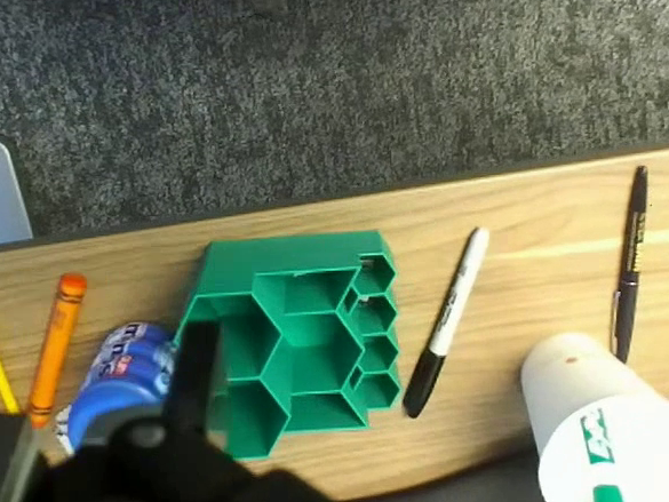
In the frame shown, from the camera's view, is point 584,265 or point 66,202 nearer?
point 584,265

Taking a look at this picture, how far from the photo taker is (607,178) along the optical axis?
52.8cm

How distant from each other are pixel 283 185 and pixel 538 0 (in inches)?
18.17

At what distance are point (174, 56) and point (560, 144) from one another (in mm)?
600

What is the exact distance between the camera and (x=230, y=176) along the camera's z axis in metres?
1.290

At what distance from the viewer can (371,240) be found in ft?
1.694

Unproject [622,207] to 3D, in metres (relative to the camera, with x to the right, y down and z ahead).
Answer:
(0.181, -0.027, 0.535)

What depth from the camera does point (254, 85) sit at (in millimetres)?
1247

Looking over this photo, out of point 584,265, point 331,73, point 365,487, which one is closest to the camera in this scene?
point 584,265

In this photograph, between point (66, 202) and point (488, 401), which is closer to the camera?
point (488, 401)

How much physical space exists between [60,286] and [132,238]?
0.178ft

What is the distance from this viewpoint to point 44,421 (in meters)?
0.556

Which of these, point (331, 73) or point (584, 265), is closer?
point (584, 265)

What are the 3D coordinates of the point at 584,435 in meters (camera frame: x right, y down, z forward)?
(0.142, 0.105, 0.481)

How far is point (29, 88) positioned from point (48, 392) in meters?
0.806

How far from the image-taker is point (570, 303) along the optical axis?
21.83 inches

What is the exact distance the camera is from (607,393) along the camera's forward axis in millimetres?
477

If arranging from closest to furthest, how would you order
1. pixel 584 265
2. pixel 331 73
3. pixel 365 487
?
pixel 584 265, pixel 365 487, pixel 331 73

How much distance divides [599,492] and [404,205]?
0.666ft

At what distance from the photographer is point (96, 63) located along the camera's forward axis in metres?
1.222

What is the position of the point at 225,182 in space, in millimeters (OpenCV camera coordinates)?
(-169, -106, 1293)

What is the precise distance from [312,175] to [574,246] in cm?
78.7

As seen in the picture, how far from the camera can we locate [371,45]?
1.239 metres
